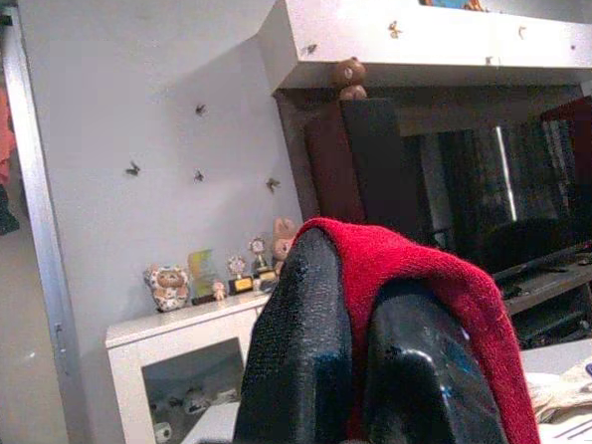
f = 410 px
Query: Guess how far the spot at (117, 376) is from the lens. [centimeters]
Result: 95.9 cm
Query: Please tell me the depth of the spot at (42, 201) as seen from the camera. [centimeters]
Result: 130.5 cm
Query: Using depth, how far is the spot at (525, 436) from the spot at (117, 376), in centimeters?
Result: 105.1 cm
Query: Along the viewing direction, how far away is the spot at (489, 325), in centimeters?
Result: 6.6 cm
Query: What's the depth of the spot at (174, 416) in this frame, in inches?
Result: 40.5 in
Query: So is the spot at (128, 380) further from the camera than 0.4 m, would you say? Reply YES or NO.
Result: YES
